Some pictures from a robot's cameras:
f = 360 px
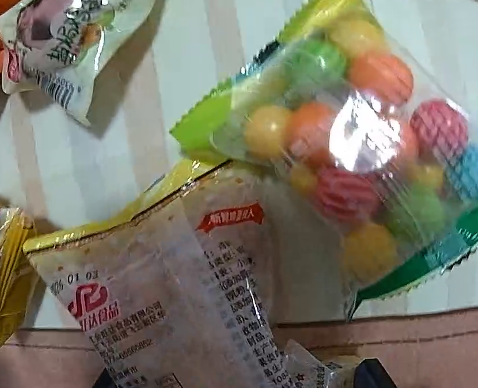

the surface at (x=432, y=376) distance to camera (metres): 0.163
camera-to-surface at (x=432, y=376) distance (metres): 0.163
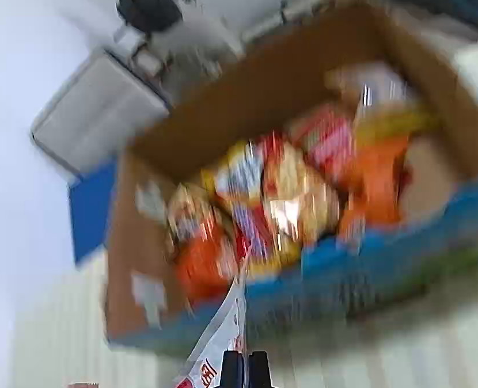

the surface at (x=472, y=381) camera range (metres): 0.198
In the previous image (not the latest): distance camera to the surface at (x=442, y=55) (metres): 0.145
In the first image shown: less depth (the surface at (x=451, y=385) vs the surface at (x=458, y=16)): surface at (x=458, y=16)
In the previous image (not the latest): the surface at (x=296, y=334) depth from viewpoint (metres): 0.178
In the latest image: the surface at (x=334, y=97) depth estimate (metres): 0.411
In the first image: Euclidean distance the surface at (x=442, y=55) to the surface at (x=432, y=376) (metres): 0.174
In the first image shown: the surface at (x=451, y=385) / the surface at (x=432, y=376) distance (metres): 0.017
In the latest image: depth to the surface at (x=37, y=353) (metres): 0.605
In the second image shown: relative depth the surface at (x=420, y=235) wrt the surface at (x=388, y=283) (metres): -0.048
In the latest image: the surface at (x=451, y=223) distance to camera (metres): 0.194
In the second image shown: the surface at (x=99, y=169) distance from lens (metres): 1.058
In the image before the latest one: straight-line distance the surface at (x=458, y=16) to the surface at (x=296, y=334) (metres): 0.190
